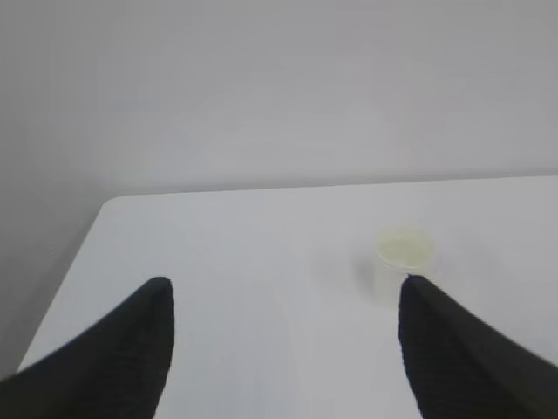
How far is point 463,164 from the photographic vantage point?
2.428ft

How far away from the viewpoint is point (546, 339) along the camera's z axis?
1.609 feet

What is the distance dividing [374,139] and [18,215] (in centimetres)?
65.0

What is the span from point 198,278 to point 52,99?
1.151ft

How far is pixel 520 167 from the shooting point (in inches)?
29.28

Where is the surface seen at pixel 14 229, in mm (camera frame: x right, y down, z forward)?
(-497, 64, 813)

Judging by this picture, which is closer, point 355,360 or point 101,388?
point 101,388

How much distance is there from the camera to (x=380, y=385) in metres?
0.456

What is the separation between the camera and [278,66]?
0.618 meters

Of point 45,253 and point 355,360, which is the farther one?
point 45,253

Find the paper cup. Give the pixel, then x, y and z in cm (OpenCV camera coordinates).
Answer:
(403, 263), at (14.3, 7.8, 49.6)

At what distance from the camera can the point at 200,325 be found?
0.527m

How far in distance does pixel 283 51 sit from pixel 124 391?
0.572 meters

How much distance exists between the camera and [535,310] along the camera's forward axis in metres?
0.523

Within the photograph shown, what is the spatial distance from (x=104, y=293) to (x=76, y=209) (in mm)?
274

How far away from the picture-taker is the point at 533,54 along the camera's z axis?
611 millimetres

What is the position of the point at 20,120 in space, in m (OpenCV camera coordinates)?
(-0.402, -0.115, 0.673)
